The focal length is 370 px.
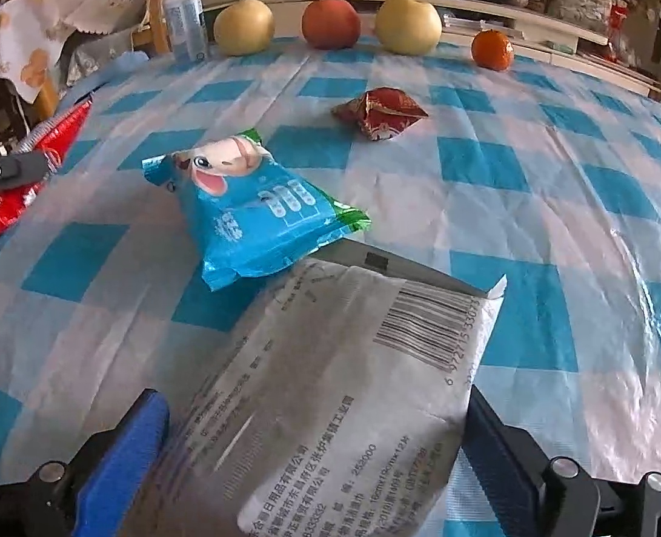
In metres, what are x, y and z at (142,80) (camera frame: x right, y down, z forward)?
(-0.241, -0.250, 0.397)

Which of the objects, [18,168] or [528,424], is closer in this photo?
[528,424]

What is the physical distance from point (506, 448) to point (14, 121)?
1.71m

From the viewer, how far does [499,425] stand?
0.272ft

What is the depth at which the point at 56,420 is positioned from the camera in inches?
4.28

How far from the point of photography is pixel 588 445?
9.8 centimetres

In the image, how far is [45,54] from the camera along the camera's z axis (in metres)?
0.89

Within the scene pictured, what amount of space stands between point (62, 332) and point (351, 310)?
5.20 inches

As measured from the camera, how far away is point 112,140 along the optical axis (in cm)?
27.0

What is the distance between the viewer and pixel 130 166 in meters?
0.23

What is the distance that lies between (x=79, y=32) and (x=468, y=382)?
5.512ft

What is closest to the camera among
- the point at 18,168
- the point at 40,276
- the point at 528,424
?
the point at 528,424

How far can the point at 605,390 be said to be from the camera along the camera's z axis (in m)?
0.11

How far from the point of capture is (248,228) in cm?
14.1

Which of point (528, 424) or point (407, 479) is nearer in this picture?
point (407, 479)

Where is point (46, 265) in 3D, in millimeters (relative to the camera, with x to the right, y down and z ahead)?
(-162, -4, 169)

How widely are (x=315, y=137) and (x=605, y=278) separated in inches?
7.68

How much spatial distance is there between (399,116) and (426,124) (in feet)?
0.15

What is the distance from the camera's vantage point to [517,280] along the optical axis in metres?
0.15

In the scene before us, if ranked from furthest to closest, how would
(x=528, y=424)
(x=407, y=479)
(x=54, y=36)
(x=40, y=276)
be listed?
(x=54, y=36) > (x=40, y=276) > (x=528, y=424) > (x=407, y=479)

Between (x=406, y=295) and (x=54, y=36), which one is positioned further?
(x=54, y=36)

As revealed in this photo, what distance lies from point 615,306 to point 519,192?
87 mm

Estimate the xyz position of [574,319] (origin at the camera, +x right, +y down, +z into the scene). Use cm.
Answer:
(10.5, 2.0, 13.5)
